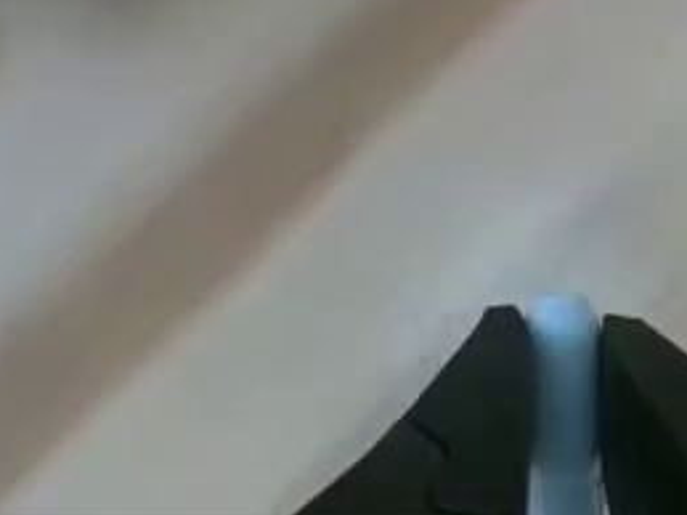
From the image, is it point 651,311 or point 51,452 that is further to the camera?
point 51,452

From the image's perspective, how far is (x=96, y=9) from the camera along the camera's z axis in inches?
9.13

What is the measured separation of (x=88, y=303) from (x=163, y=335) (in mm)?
21

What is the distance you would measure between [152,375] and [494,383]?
0.429 ft

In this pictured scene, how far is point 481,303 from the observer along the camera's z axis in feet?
0.578

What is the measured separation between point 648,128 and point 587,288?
0.119 ft

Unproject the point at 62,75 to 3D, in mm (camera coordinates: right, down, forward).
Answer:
(-70, -47, 230)

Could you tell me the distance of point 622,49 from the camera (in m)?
0.178

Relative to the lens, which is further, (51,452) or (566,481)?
(51,452)

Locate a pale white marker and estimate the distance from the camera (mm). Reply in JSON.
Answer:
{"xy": [555, 415], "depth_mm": 97}

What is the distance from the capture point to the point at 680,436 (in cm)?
7.0

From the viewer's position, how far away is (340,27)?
20.4 centimetres

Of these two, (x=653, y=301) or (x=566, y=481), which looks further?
(x=653, y=301)

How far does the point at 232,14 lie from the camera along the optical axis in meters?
0.216

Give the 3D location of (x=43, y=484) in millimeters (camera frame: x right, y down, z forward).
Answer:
(-64, 49, 203)

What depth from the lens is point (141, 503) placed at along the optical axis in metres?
0.193

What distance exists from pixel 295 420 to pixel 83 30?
0.387 feet

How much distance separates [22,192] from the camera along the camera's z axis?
8.87 inches
